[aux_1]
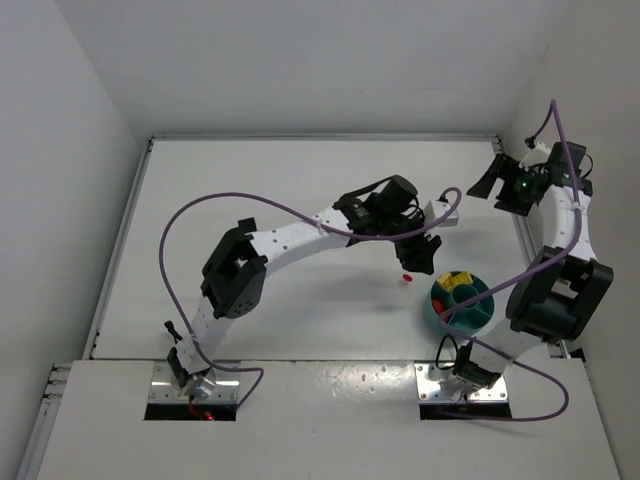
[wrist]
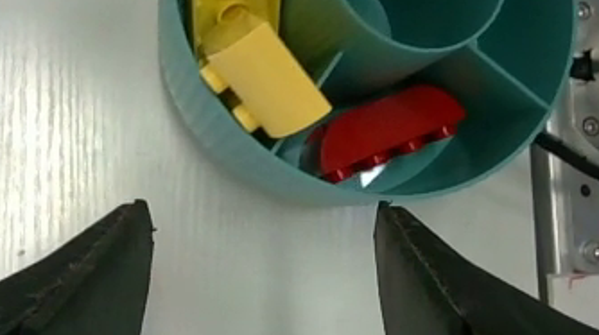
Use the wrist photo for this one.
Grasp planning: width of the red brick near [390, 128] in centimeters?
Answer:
Approximately 2.4 cm.
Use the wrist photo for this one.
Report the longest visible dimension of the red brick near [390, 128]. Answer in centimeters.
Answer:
Roughly 6.2 cm at its longest.
